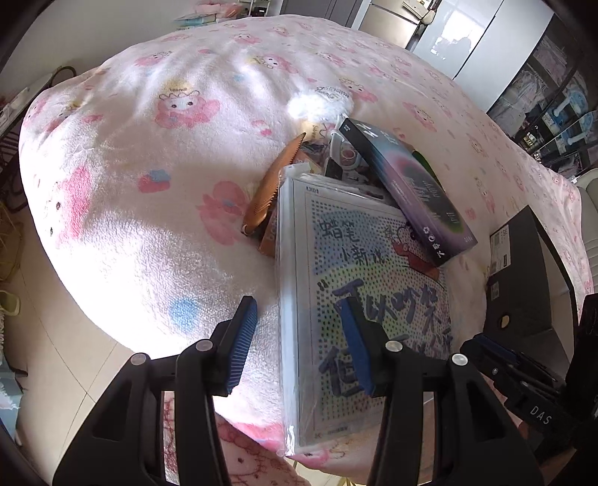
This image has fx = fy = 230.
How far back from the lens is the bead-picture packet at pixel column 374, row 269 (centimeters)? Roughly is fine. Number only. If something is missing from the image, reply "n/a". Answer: 15
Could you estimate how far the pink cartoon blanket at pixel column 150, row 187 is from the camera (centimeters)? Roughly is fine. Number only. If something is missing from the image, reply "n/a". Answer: 15
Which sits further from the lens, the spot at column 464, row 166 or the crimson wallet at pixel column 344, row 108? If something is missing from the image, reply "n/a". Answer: n/a
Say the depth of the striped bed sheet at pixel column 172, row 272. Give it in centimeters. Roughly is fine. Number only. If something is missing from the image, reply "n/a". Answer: n/a
